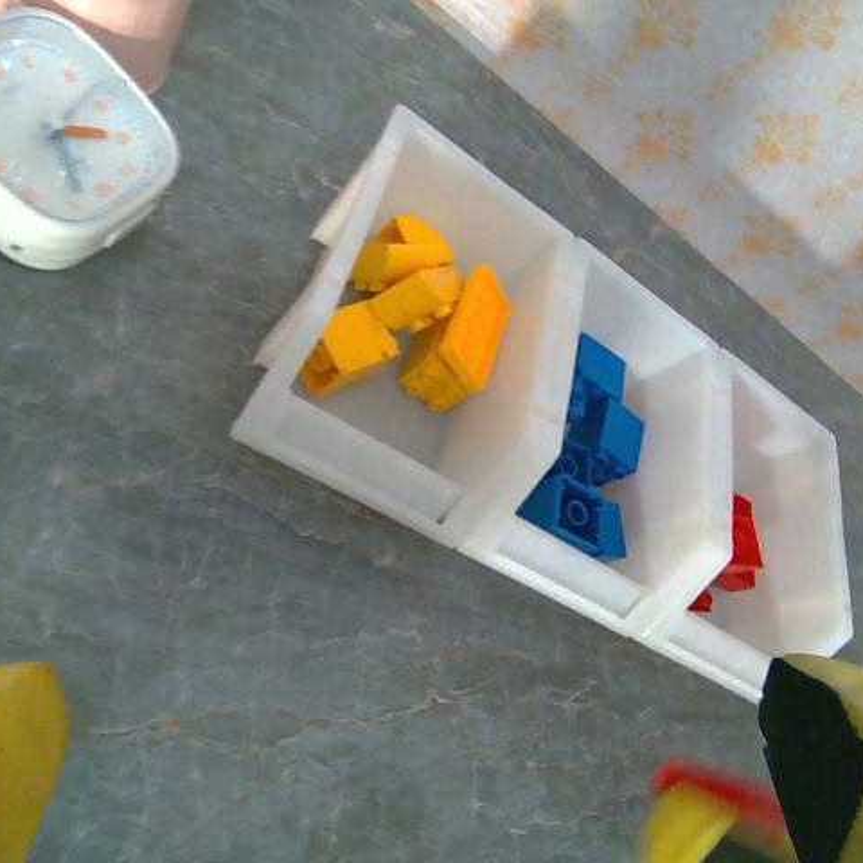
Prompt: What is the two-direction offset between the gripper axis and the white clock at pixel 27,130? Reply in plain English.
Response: Move 15.7 cm left and 5.9 cm up.

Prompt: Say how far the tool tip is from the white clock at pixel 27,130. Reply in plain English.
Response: The white clock at pixel 27,130 is 29.2 cm away.

